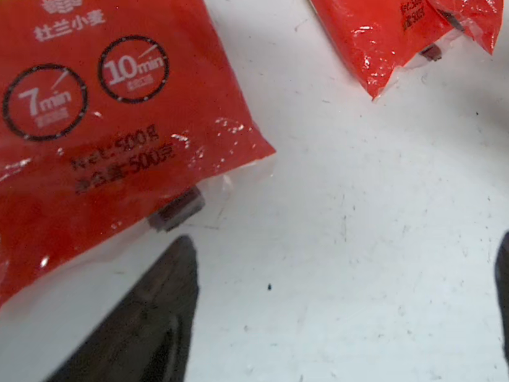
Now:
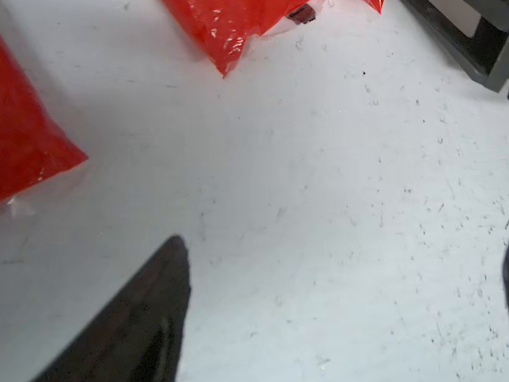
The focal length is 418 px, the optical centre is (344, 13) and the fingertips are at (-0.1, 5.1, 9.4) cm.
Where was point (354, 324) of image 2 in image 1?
[463, 350]
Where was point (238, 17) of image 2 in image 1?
[388, 49]
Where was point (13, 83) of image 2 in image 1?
[230, 82]
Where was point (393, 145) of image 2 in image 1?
[500, 186]
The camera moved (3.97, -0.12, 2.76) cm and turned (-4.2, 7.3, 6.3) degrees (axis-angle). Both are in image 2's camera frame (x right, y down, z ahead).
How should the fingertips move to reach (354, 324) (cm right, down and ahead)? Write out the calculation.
Match in image 1: (463, 350)
Lens distortion: small
Corrected for the turn = (463, 350) rotated by (4.2, -7.3, -6.3) degrees = (434, 282)
Disparity in x = 434 − 354 = 80 px
Pixels from centre = 434 − 344 = 90 px
Depth = (focal length × move right − pixels from centre × move ahead) / disparity = (418 × 3.97 − 90 × 2.76) / 80 = (1659.46 − 248.4) / 80 = 1411.06 / 80 = 17.6 cm
Right of the camera ≈ 0.4 cm
Down from the camera ≈ 12.3 cm
Offset = (right, down, depth) − fingertips = (0.4, 12.3, 17.6) − (-0.1, 5.1, 9.4) = (0.5, 7.2, 8.2) cm
If I closed now, would that point be between the fingertips? no
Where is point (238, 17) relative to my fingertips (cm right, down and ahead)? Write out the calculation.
Match in image 1: (388, 49)
Lens distortion: small
Corrected for the turn = (388, 49) rotated by (4.2, -7.3, -6.3) degrees = (337, 16)
Disparity in x = 337 − 238 = 99 px
Pixels from centre = 337 − 344 = -7 px
Depth = (focal length × move right − pixels from centre × move ahead) / disparity = (418 × 3.97 − (-7) × 2.76) / 99 = (1659.46 − (-19.32)) / 99 = 1678.78 / 99 = 17.0 cm
Right of the camera = (x − centre x) × depth / focal length = (238 − 344) × 17.0 / 418 = -4.3 cm
Down from the camera = (y − centre y) × depth / focal length = (17 − 13) × 17.0 / 418 = 0.2 cm
Offset = (right, down, depth) − fingertips = (-4.3, 0.2, 17.0) − (-0.1, 5.1, 9.4) = (-4.2, -4.9, 7.6) cm
If I closed now, would that point be between the fingertips? no
